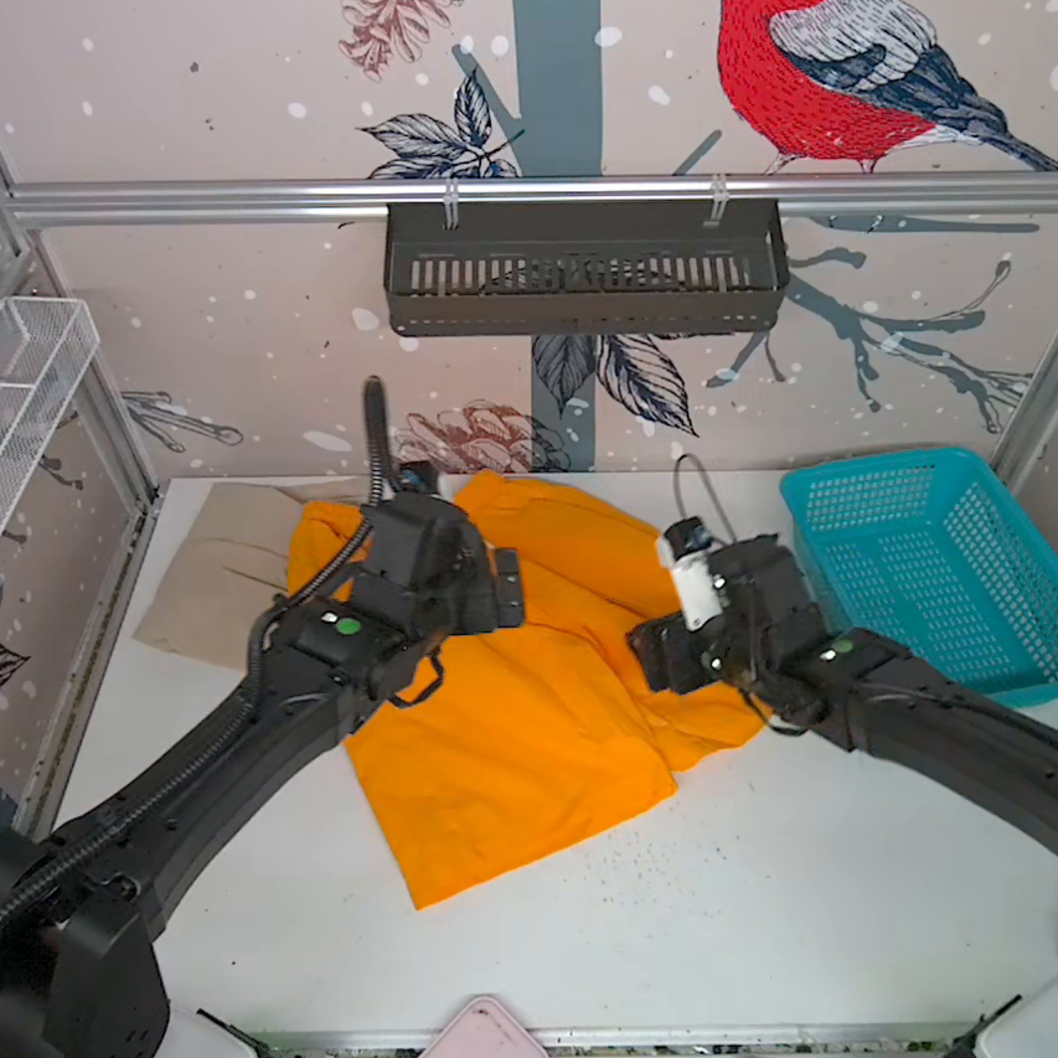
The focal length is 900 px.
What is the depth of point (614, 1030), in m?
0.807
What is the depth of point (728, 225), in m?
0.928
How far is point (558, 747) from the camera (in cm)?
95.3
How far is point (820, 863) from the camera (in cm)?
88.6
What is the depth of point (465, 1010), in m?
0.778
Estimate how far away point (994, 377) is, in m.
1.153
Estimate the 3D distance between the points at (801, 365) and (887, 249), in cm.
17.3
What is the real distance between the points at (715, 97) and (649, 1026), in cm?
88.8
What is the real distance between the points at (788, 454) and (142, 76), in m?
0.887
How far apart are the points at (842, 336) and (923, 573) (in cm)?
31.1
